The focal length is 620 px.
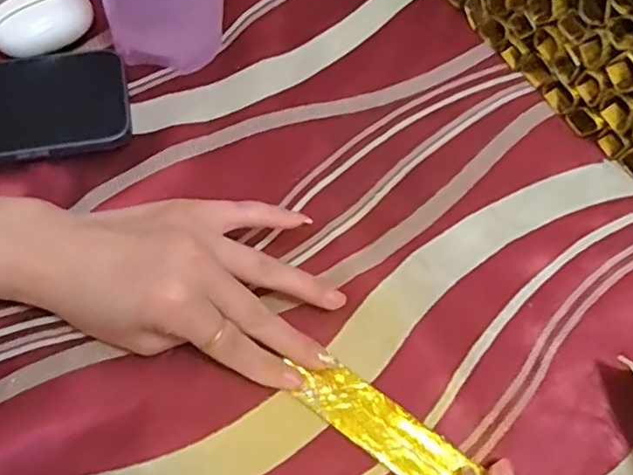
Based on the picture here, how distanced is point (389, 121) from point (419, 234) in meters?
0.080

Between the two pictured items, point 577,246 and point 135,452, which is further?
point 577,246

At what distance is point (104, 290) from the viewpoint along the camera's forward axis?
26.6 cm

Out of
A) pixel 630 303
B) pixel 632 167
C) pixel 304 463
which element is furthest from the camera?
pixel 632 167

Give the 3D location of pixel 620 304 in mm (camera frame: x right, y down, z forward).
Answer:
(163, 35, 350)

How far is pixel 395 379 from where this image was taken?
31.5cm

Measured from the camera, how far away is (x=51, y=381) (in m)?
0.288

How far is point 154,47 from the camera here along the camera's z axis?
378 millimetres

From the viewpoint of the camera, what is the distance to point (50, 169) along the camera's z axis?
0.337m

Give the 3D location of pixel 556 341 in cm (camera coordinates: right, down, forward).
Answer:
(12.3, 5.3, 33.3)

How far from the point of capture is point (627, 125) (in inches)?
14.81

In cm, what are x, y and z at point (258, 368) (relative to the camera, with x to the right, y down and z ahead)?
(-2.8, 6.3, 29.7)

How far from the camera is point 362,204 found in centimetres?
35.9

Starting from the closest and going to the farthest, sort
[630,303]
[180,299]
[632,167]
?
[180,299] < [630,303] < [632,167]

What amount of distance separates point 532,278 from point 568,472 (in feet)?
0.323

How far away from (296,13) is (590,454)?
1.027 feet

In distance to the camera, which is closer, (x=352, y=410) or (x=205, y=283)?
(x=205, y=283)

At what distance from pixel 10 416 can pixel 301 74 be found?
259mm

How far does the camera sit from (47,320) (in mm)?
303

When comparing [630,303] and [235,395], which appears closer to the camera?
[235,395]

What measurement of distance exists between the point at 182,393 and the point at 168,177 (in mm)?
122

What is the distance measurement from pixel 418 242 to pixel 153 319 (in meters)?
0.157

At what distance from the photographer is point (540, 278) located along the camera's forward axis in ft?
1.151
